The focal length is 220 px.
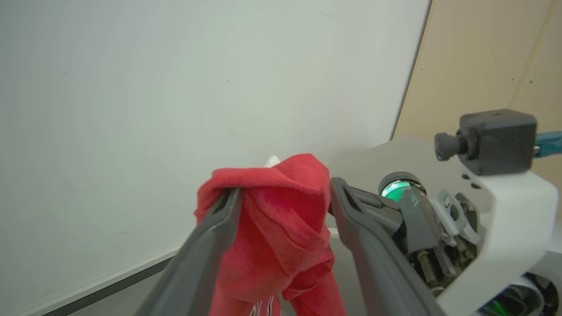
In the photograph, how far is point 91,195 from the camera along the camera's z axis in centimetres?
45.9

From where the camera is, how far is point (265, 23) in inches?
20.81

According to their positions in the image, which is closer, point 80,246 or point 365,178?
point 80,246

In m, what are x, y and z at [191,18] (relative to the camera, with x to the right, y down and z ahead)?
(-0.188, -0.308, 0.434)

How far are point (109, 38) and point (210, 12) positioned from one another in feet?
0.67

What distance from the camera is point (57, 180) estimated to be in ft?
1.32

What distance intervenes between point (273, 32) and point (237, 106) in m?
0.21

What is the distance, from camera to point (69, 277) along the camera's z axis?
0.48 m

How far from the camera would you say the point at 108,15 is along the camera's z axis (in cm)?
35.8

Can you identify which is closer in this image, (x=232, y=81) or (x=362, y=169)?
(x=232, y=81)

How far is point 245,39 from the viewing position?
0.52 metres

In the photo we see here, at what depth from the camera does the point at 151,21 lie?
398 mm

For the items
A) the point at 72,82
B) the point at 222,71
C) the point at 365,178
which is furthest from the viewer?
the point at 365,178

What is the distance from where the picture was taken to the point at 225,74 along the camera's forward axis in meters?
0.53

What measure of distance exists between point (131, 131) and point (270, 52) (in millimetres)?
392

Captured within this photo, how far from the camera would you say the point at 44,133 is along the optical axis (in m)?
0.37

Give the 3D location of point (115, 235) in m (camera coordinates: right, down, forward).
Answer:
(-0.421, 0.175, 0.526)

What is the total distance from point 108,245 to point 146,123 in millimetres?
328

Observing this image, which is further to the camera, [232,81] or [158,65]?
[232,81]

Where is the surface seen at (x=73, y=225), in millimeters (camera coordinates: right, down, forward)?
(-464, 132, 455)

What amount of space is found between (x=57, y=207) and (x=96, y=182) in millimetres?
83

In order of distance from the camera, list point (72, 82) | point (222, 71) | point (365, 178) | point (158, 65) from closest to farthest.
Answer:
point (72, 82) < point (158, 65) < point (222, 71) < point (365, 178)

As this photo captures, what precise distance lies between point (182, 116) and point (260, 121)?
0.22 metres
